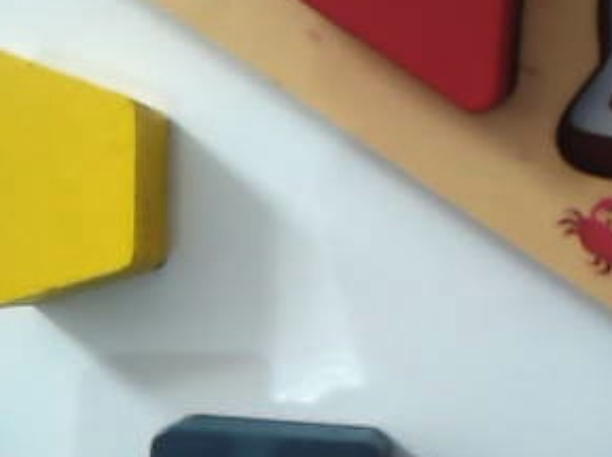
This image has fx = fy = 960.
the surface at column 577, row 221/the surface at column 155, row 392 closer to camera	the surface at column 577, row 221
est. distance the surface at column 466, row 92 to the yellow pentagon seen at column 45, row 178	0.06 m
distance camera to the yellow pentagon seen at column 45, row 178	0.13 m
